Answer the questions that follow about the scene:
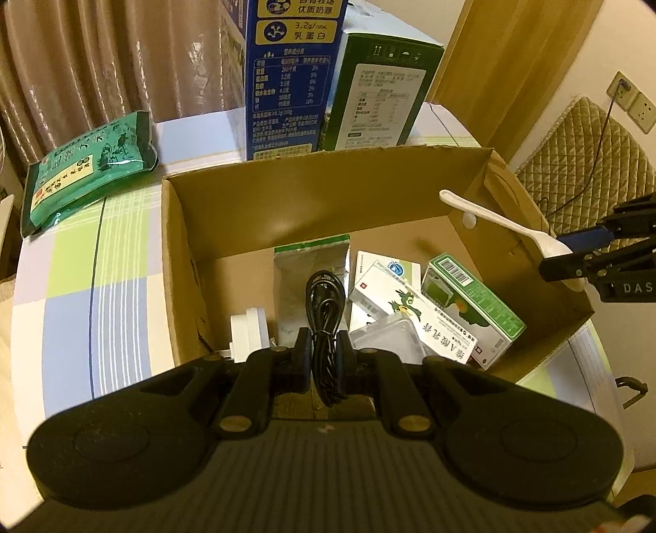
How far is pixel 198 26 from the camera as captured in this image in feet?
2.721

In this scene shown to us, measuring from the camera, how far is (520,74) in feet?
1.788

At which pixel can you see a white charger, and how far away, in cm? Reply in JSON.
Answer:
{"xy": [250, 332], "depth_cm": 21.7}

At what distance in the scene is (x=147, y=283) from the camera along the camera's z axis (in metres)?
0.282

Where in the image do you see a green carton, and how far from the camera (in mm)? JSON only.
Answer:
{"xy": [381, 94], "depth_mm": 307}

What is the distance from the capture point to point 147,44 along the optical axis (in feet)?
2.543

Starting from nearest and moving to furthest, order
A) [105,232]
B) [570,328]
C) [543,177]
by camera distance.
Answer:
[570,328] → [105,232] → [543,177]

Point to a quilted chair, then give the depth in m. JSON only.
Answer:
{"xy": [563, 153], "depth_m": 0.633}

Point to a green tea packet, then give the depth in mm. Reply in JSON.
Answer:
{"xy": [85, 163], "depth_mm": 283}

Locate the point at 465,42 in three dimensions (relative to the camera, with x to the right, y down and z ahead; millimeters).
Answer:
(271, -425, 436)

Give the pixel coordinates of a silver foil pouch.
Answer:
[303,270]

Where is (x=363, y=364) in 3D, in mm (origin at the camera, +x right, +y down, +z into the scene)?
(12, 34, 96)

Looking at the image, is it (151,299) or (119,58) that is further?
(119,58)

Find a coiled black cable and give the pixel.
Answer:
(325, 311)

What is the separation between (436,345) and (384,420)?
0.674 feet

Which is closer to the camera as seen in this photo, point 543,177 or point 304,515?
point 304,515

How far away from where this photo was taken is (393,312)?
256 millimetres

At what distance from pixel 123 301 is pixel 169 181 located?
0.157m

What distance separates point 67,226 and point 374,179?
15.04 inches

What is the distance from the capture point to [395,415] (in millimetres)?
62

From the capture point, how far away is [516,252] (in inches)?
11.49

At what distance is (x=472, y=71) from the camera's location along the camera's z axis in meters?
0.508

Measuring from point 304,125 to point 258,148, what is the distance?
0.190ft
